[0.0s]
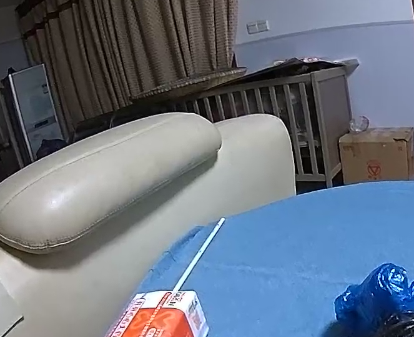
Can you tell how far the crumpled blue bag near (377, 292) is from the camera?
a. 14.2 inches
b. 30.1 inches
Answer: a.
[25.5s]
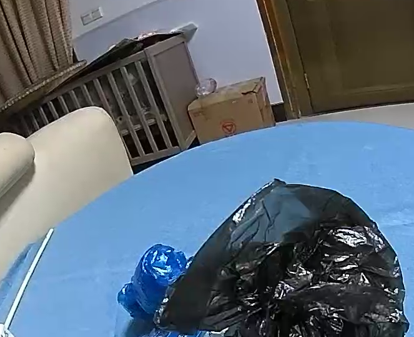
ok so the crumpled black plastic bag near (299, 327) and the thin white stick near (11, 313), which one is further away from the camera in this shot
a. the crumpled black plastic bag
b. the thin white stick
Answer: b.
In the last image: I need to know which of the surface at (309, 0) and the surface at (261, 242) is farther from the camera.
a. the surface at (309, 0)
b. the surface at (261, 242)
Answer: a.
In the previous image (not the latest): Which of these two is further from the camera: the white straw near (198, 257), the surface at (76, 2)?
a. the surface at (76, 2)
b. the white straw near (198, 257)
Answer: a.
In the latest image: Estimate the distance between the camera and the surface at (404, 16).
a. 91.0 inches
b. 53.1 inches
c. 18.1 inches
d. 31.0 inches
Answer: a.
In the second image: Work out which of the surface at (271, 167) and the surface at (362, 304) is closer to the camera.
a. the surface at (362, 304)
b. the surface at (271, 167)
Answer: a.
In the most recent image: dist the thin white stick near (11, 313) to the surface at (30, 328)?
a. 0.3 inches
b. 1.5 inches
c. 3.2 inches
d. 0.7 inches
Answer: c.
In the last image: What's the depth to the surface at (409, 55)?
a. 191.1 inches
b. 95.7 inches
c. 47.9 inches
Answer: b.
